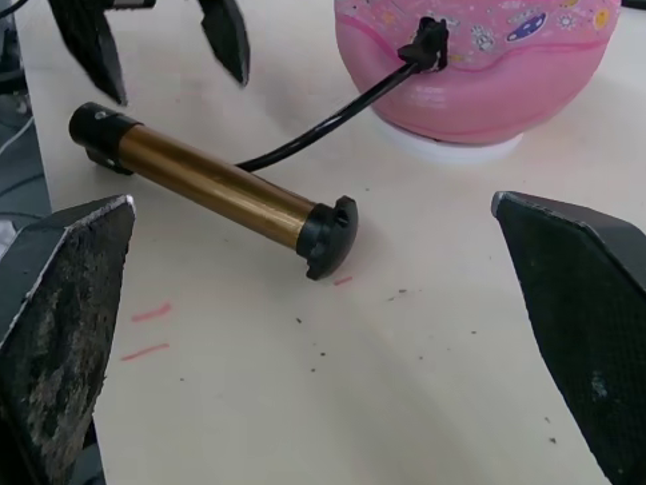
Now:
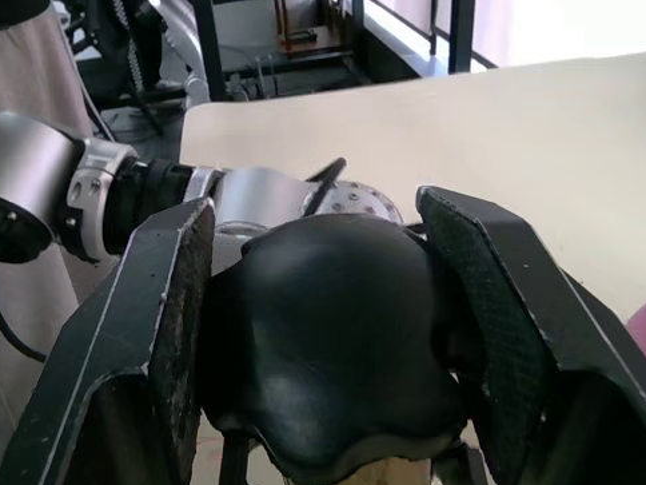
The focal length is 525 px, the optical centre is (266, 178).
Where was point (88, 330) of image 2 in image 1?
on the gripper
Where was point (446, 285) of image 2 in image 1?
on the gripper
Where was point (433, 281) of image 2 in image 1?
on the gripper
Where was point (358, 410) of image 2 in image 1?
moved
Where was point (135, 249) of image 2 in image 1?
on the gripper
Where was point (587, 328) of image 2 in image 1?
on the gripper
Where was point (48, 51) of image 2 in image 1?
out of view
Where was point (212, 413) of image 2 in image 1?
on the gripper
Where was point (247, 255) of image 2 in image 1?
on the gripper
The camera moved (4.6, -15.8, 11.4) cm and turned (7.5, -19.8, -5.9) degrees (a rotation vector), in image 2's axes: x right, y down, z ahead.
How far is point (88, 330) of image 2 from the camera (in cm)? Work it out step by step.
In image 1: it moves with the camera, so can't triangulate
Estimated depth ≈ 6.2 cm
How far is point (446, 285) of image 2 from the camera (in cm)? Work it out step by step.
In image 1: it moves with the camera, so can't triangulate
Estimated depth ≈ 7.7 cm
